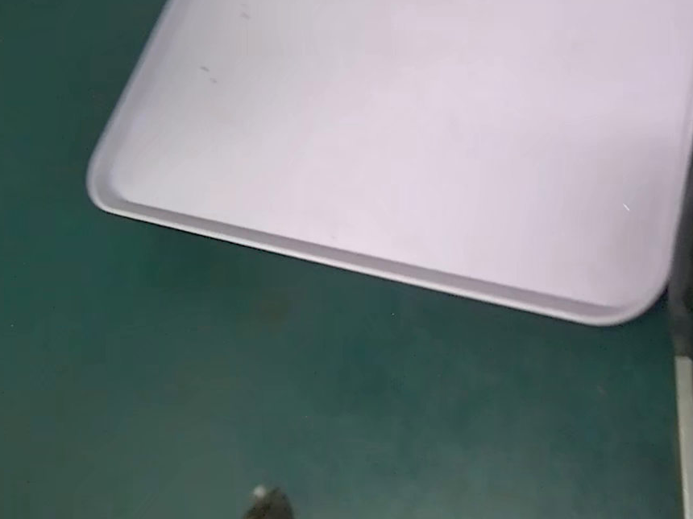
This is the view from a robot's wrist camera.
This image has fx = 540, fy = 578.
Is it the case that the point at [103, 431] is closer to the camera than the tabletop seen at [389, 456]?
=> No.
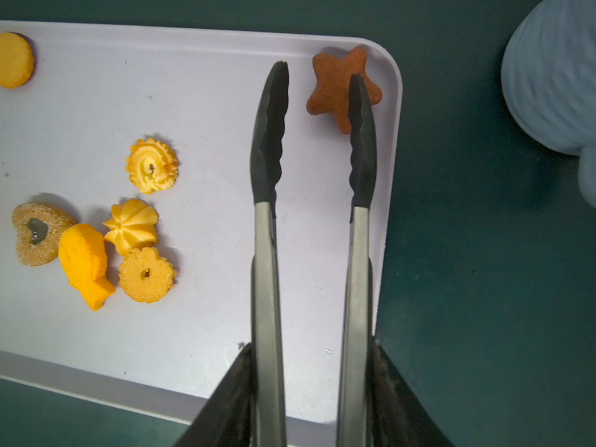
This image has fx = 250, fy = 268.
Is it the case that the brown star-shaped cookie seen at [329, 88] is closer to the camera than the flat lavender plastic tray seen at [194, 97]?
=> Yes.
